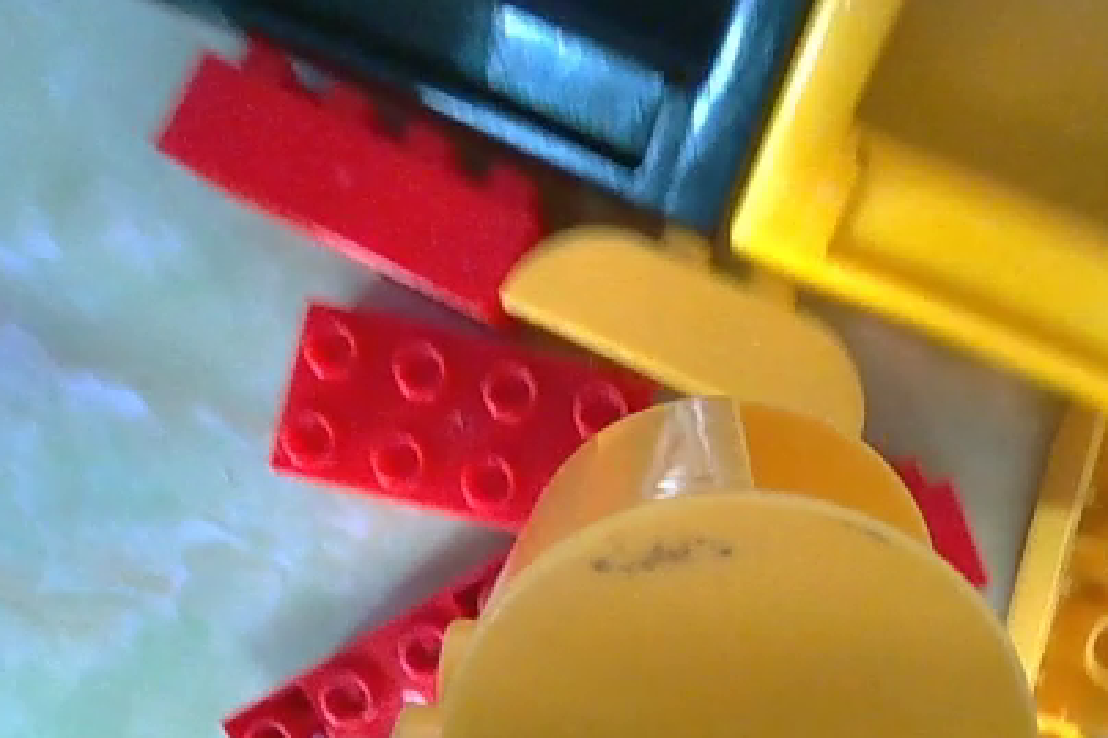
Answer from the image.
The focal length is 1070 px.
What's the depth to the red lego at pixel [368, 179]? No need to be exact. 18 cm
